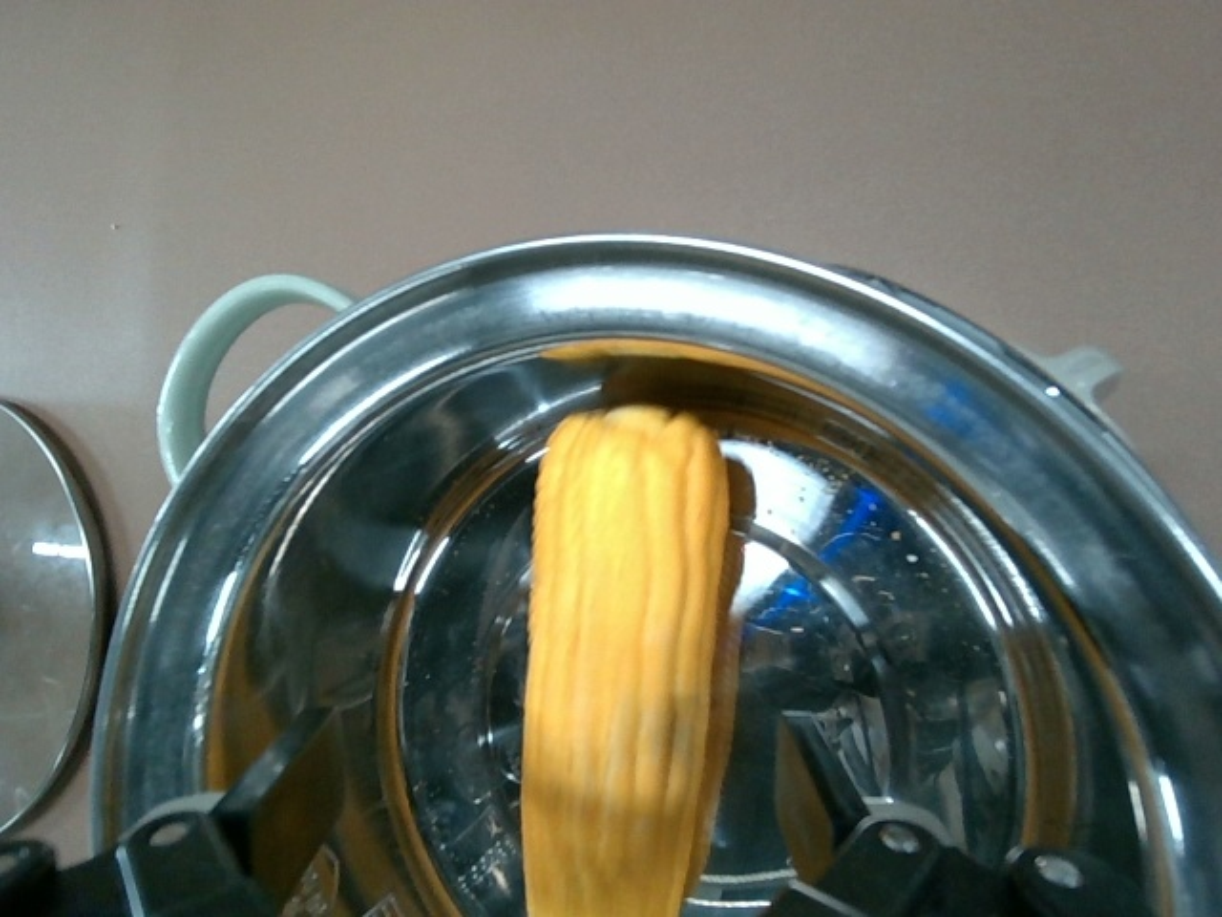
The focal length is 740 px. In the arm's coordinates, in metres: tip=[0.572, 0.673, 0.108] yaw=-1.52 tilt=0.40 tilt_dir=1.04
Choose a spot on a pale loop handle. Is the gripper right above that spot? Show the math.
Pale loop handle: pixel (222, 323)
Where the gripper would land: (587, 717)
Offset right in the picture ≈ -0.091 m
Offset up in the picture ≈ 0.099 m
Picture right, in the arm's axes = (cos(yaw), sin(yaw)) = (cos(-1.52), sin(-1.52)) = (0.051, -0.999)
Picture up, in the arm's axes = (-sin(yaw), cos(yaw)) = (0.999, 0.051)
Move = offset right × picture right + offset up × picture up = -0.091 × (0.051, -0.999) + 0.099 × (0.999, 0.051) = (0.094, 0.096) m
Target = tip + move = (0.572, 0.673) + (0.094, 0.096) = (0.666, 0.769) m
Length of the move = √(0.094² + 0.096²) = 0.134 m
Lined up (within 0.02 m)? 0.134 ≥ 0.02, so no
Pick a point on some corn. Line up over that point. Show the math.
Corn: pixel (631, 679)
Where the gripper would land: (587, 717)
Offset right in the picture ≈ 0.010 m
Offset up in the picture ≈ 0.009 m
Picture right, in the arm's axes = (cos(yaw), sin(yaw)) = (cos(-1.52), sin(-1.52)) = (0.051, -0.999)
Picture up, in the arm's axes = (-sin(yaw), cos(yaw)) = (0.999, 0.051)
Move = offset right × picture right + offset up × picture up = 0.010 × (0.051, -0.999) + 0.009 × (0.999, 0.051) = (0.010, -0.010) m
Target = tip + move = (0.572, 0.673) + (0.010, -0.010) = (0.582, 0.663) m
Length of the move = √(0.010² + (-0.010)²) = 0.014 m
Lined up to begin with (within 0.02 m)? 0.014 < 0.02, so yes
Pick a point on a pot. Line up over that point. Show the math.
Pot: pixel (978, 591)
Where the gripper would land: (587, 717)
Offset right in the picture ≈ 0.090 m
Offset up in the picture ≈ 0.028 m
Picture right, in the arm's axes = (cos(yaw), sin(yaw)) = (cos(-1.52), sin(-1.52)) = (0.051, -0.999)
Picture up, in the arm's axes = (-sin(yaw), cos(yaw)) = (0.999, 0.051)
Move = offset right × picture right + offset up × picture up = 0.090 × (0.051, -0.999) + 0.028 × (0.999, 0.051) = (0.033, -0.088) m
Target = tip + move = (0.572, 0.673) + (0.033, -0.088) = (0.605, 0.585) m
Length of the move = √(0.033² + (-0.088)²) = 0.094 m
Lined up to begin with (within 0.02 m)? 0.094 ≥ 0.02, so no
